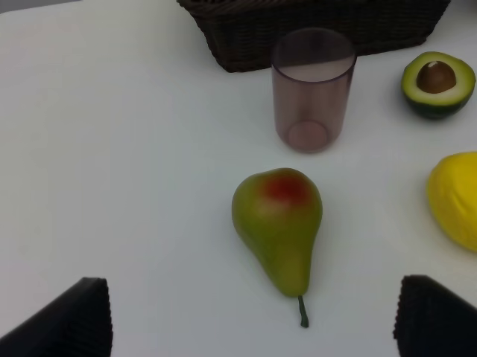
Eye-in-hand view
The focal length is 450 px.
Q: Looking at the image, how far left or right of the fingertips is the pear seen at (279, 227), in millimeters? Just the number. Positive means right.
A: 25
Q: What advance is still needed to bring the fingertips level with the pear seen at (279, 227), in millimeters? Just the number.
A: 191
